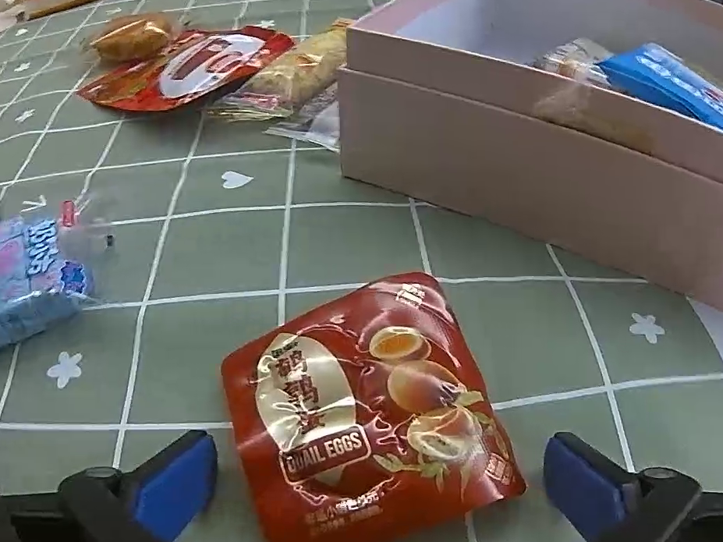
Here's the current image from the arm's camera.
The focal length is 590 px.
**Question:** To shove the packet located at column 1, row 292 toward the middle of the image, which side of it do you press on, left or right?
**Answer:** Left

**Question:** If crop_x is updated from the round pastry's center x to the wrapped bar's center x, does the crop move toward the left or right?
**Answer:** Right

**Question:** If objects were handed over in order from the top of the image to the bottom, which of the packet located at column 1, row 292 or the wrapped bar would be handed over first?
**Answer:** The wrapped bar

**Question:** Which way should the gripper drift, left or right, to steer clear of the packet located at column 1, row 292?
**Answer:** Right

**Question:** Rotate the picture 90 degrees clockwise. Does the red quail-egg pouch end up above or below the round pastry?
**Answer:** Below

